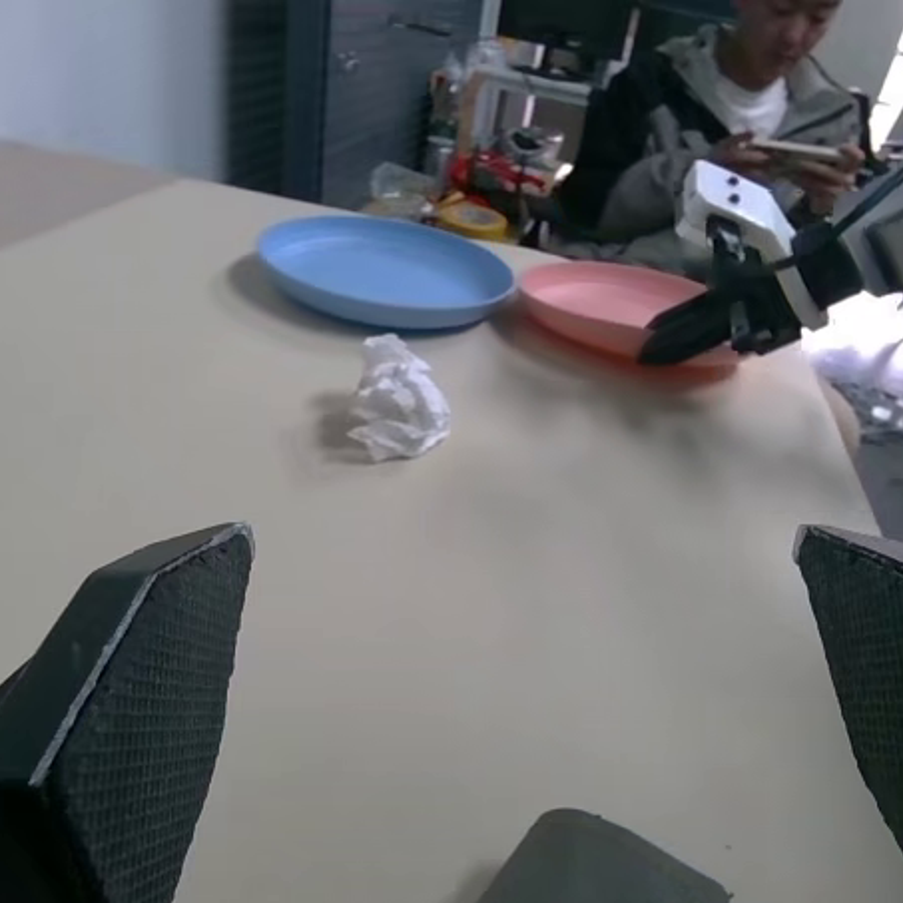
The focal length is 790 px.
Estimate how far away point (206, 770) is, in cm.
8.4
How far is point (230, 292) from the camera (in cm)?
54.7
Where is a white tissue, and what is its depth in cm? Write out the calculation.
Location: (399, 403)
Opposite edges: (356, 396), (447, 403)
Apparent span = sqrt((447 - 356)^2 + (403 - 396)^2) = 91 px
Actual span: about 4.8 cm
Depth = focal length * actual span / apparent span = 790 * 4.8 / 91 = 41.7 cm
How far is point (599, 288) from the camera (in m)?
0.64
